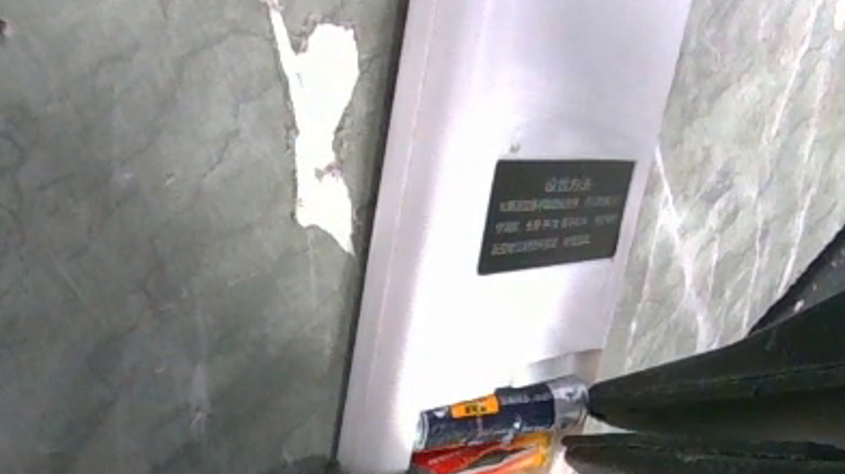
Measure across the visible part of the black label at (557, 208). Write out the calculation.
Actual size ≈ 1.7 cm
Edges: (557, 162), (557, 263)
Size in the image = 263 - 162 = 101 px
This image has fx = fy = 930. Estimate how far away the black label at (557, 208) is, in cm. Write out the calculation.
Distance = focal length × actual size / size in the image = 930 × 1.7 / 101 = 15.7 cm
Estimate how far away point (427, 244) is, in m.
0.133
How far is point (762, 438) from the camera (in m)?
0.141
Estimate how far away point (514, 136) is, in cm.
13.3
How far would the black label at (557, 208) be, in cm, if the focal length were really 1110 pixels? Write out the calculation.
Distance = focal length × actual size / size in the image = 1110 × 1.7 / 101 = 18.7 cm
